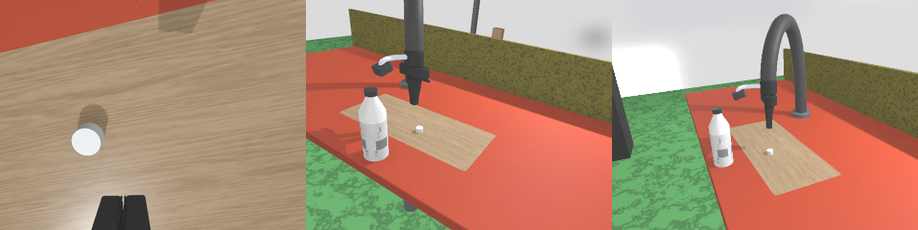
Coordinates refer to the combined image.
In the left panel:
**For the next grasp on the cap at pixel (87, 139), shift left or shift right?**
For the cap at pixel (87, 139), it's left.

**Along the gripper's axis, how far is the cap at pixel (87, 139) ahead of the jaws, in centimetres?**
Around 6.8 centimetres to go.

